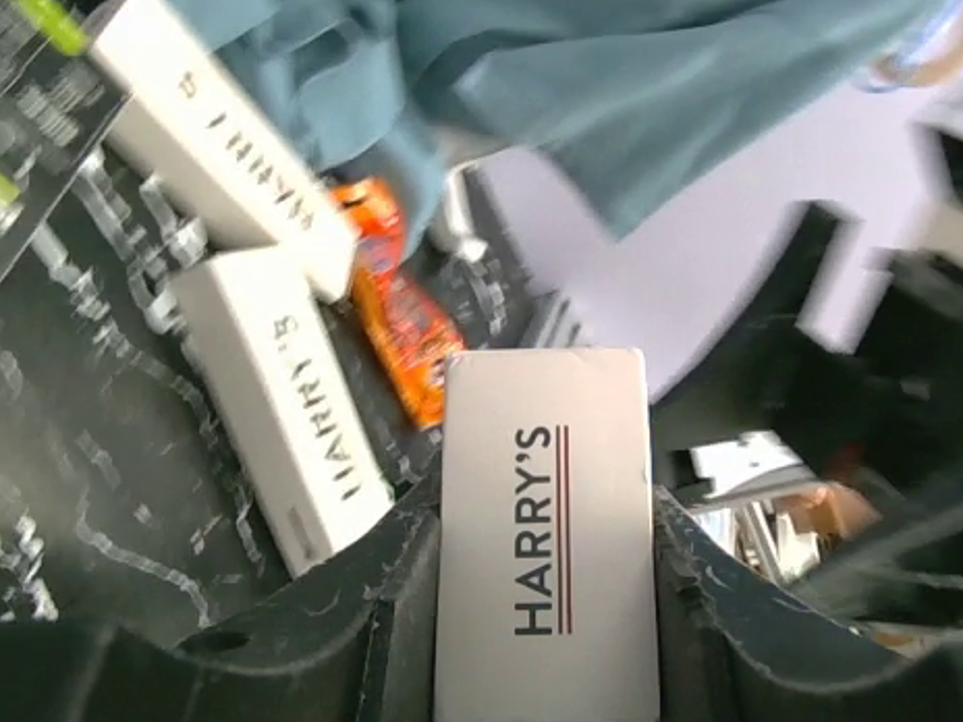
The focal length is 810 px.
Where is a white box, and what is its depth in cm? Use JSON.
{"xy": [548, 617], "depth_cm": 11.2}
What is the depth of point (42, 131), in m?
0.275
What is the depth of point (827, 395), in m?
0.320
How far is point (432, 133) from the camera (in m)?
0.589
